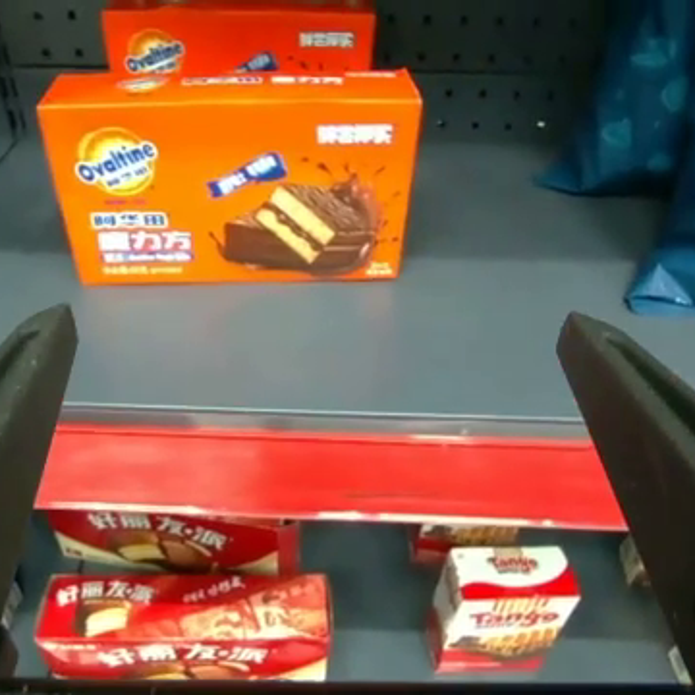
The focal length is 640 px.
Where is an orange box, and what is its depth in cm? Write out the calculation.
Location: (234, 174)
Opposite edges: (54, 180), (411, 173)
Size in pixels = sqrt((411 - 54)^2 + (180 - 173)^2) = 357 px
True size ≈ 18.1 cm
Distance from the camera = focal length * true size / size in pixels = 640 * 18.1 / 357 = 32.4 cm
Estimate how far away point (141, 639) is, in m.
0.495
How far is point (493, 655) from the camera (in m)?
0.569
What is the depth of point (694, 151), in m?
0.334
